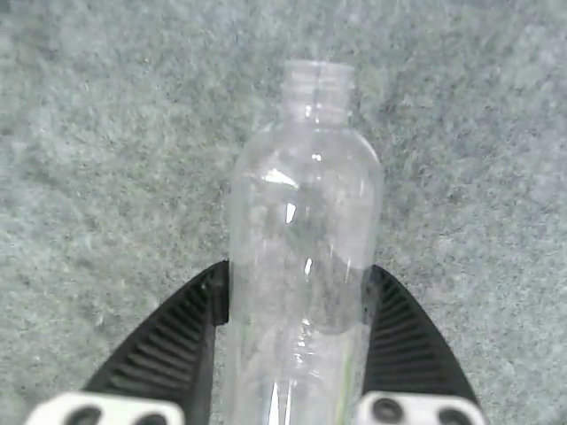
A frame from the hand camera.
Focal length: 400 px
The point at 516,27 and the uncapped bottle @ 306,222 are 12.1 cm apart.
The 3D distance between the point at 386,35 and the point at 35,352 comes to 20.2 cm.
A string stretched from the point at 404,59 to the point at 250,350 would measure 13.2 cm.
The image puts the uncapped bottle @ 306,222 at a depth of 15.0 cm.
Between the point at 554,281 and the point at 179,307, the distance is 18.7 cm.
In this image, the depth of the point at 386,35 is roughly 16.1 cm.
